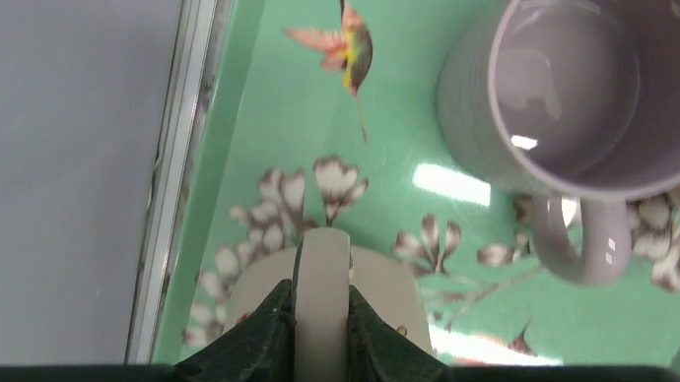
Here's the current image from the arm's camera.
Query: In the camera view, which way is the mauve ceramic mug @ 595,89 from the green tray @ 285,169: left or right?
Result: Right.
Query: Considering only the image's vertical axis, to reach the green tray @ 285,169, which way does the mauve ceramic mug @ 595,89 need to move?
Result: Down.
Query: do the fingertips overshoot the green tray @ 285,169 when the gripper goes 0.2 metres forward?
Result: Yes.
